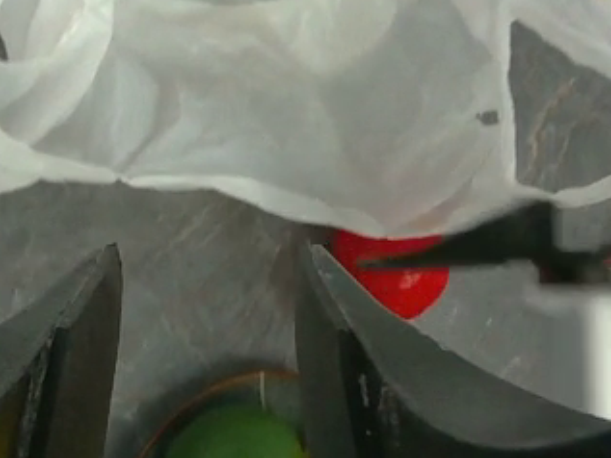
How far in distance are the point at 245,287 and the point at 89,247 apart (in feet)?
0.357

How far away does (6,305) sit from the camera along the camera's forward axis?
40.0cm

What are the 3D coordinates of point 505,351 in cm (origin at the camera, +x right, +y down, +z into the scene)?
(15.6, 9.6, 62.7)

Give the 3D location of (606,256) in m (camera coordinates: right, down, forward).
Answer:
(0.271, 0.024, 0.724)

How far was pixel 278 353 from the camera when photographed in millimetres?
500

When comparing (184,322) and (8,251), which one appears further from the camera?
(184,322)

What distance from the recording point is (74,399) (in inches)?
3.77

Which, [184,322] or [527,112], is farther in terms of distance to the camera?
[527,112]

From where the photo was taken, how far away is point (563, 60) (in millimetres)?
729

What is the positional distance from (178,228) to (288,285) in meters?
0.089

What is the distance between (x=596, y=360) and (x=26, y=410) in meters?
0.160

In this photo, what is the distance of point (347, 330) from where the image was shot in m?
0.105

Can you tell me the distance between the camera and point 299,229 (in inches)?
20.60

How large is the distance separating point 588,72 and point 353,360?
2.378 ft

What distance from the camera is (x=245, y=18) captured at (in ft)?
1.385

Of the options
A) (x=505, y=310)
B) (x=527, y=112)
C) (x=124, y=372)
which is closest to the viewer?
(x=124, y=372)

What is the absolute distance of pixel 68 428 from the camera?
3.63 inches

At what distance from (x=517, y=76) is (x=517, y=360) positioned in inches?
9.71

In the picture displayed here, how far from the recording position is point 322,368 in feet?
0.364

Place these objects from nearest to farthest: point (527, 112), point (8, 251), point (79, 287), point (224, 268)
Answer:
point (79, 287)
point (8, 251)
point (224, 268)
point (527, 112)

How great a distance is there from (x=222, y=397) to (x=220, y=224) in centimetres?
10.9

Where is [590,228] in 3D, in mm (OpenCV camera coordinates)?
(256, -2, 718)

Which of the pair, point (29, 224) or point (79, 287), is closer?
point (79, 287)
